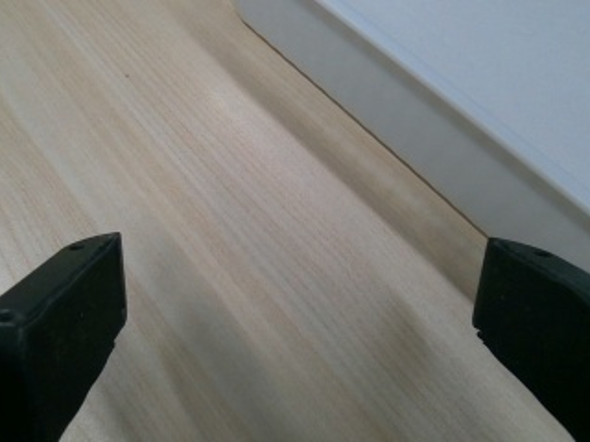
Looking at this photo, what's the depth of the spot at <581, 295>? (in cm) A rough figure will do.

7 centimeters or so.

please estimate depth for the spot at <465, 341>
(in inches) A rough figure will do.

It's about 5 inches away.

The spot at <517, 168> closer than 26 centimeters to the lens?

Yes.

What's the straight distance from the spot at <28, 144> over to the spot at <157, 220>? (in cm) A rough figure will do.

About 6 centimeters apart.

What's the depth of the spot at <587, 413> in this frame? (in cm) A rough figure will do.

About 7 centimeters.

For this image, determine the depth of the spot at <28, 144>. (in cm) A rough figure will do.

Depth: 13 centimeters.

